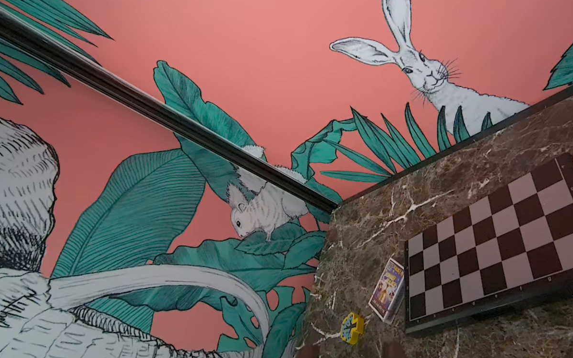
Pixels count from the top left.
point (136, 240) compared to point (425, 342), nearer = Point (425, 342).
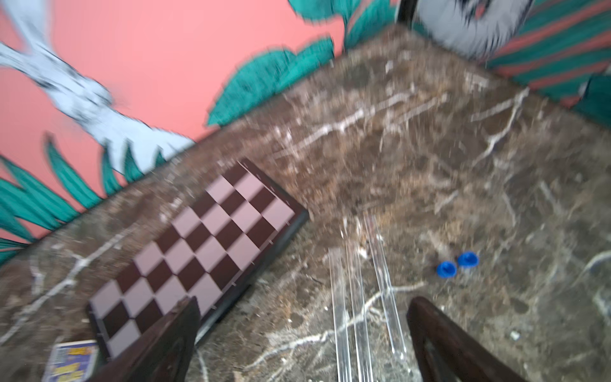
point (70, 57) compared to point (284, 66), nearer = Point (70, 57).
